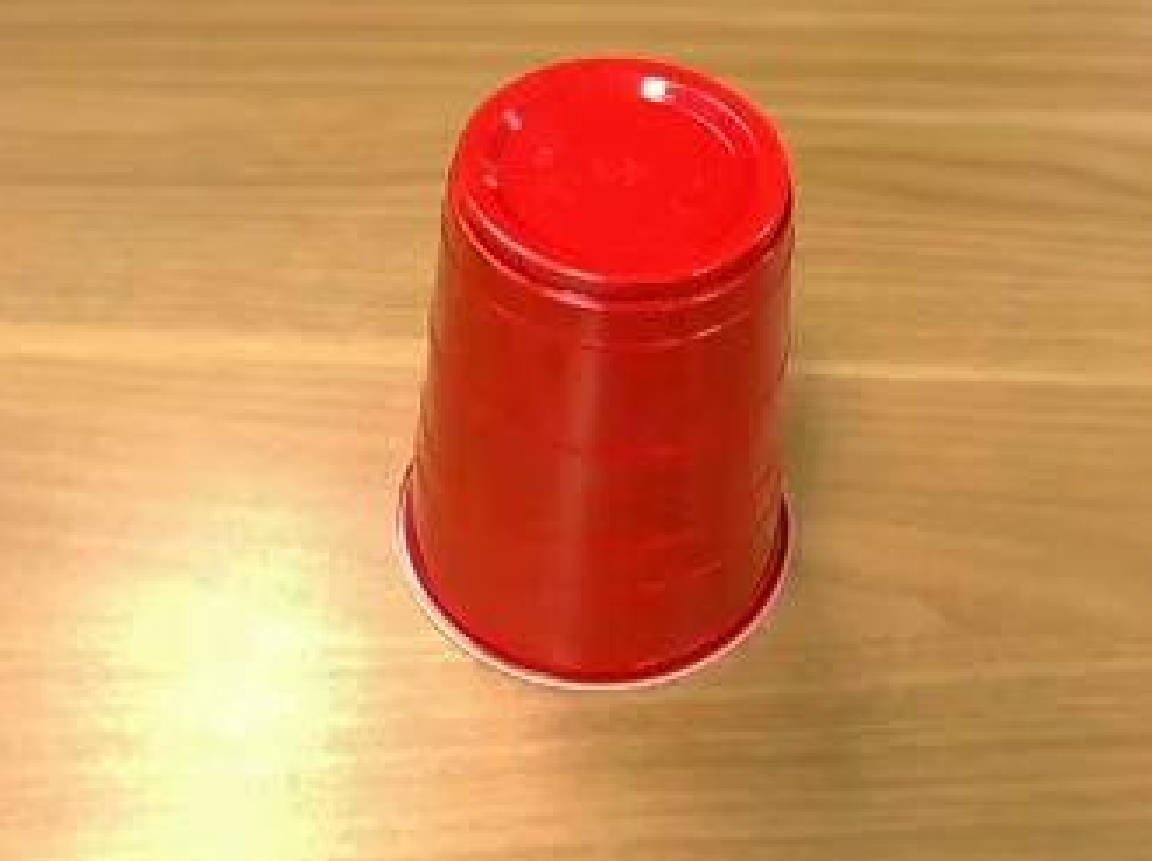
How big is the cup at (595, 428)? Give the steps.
Actual span ~ 13.4 cm
Edges: (595, 61), (595, 684)
Span in pixels = 684 - 61 = 623 px
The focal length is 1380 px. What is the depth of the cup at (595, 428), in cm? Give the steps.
Depth = focal length * actual span / span in pixels = 1380 * 13.4 / 623 = 29.7 cm
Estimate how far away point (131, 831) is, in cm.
28.6
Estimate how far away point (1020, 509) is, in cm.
34.7
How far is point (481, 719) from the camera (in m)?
0.306
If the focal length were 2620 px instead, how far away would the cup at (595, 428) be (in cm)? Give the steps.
Depth = focal length * actual span / span in pixels = 2620 * 13.4 / 623 = 56.4 cm
